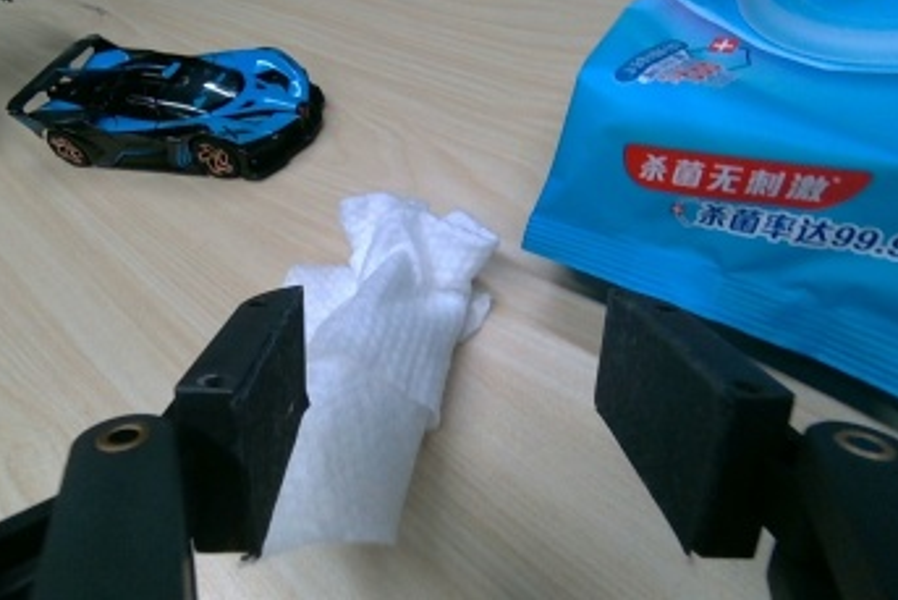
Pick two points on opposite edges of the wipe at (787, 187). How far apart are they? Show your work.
True size: about 7.1 cm
Edges: (732, 326), (839, 61)
Size in the image = sqrt((839 - 732)^2 + (326 - 61)^2) = 286 px
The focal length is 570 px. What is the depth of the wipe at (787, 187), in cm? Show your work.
Distance from the camera = focal length * true size / size in the image = 570 * 7.1 / 286 = 14.2 cm
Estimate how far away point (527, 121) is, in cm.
23.7
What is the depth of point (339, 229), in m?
0.219
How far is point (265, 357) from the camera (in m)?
0.078
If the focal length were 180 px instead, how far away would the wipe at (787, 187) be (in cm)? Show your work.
Distance from the camera = focal length * true size / size in the image = 180 * 7.1 / 286 = 4.5 cm
